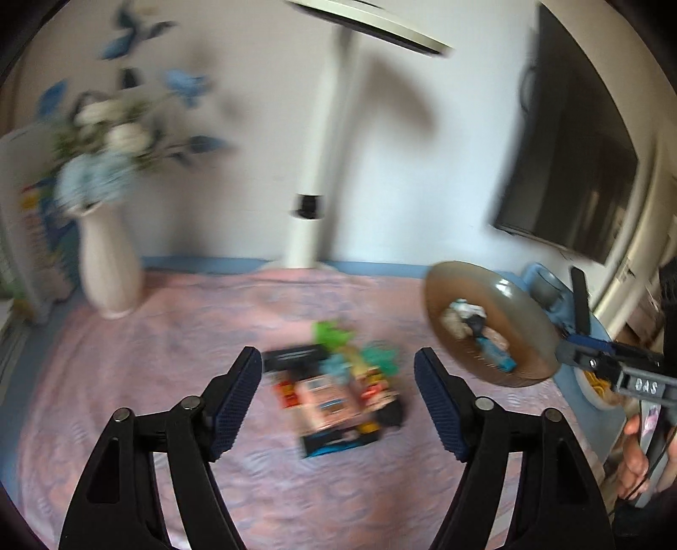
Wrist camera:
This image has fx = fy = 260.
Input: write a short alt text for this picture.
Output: a robot gripper reaches toward a small pile of colorful items on a table with a pink patterned cloth.
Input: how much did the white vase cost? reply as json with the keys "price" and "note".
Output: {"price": null, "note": "can't tell the price from the photo"}
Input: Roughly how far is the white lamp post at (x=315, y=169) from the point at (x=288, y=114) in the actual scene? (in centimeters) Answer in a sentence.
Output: As the crow flies, the white lamp post at (x=315, y=169) to the point at (x=288, y=114) is 11.0 centimetres.
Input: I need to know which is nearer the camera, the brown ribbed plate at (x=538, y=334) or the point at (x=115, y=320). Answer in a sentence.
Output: For the brown ribbed plate at (x=538, y=334) versus the point at (x=115, y=320), closer to the camera is the point at (x=115, y=320).
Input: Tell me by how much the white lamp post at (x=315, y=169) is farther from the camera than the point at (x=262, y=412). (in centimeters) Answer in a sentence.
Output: The depth of the white lamp post at (x=315, y=169) minus the depth of the point at (x=262, y=412) comes out to 8.3 centimetres.
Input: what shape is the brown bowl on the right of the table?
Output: round and wide
